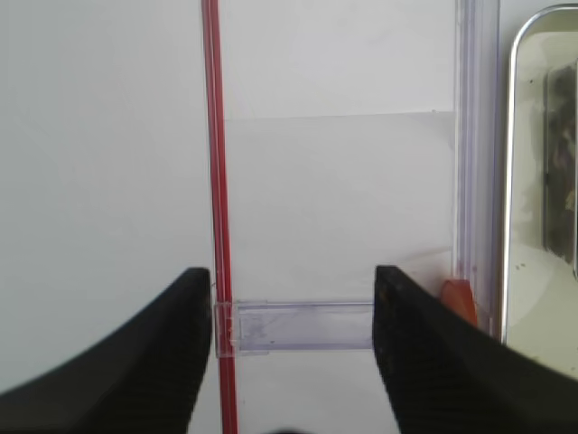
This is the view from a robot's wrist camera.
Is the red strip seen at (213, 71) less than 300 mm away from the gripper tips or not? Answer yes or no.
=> yes
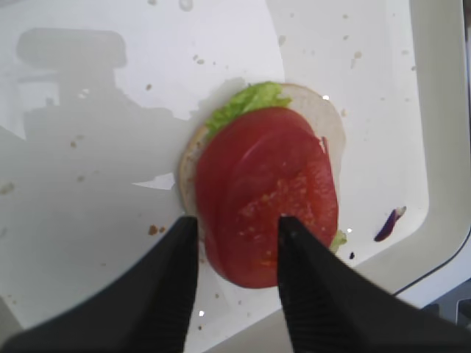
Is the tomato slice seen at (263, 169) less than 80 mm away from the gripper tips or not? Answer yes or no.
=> yes
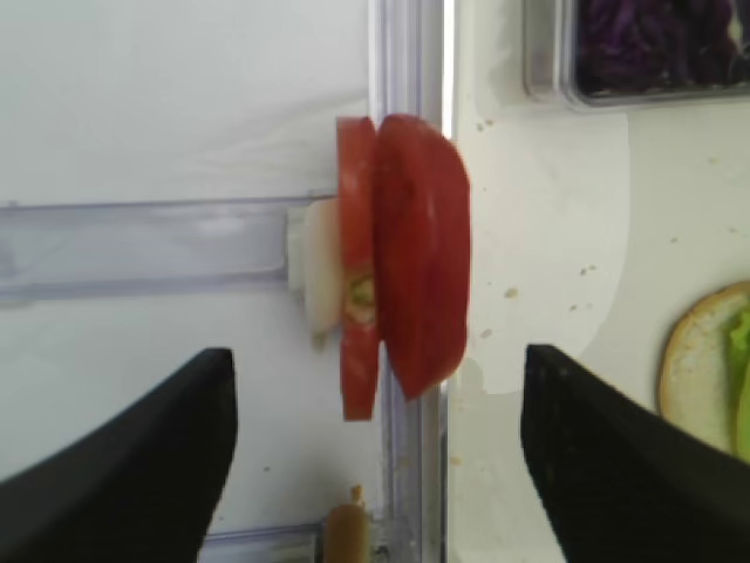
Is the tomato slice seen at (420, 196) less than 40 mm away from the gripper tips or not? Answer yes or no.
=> no
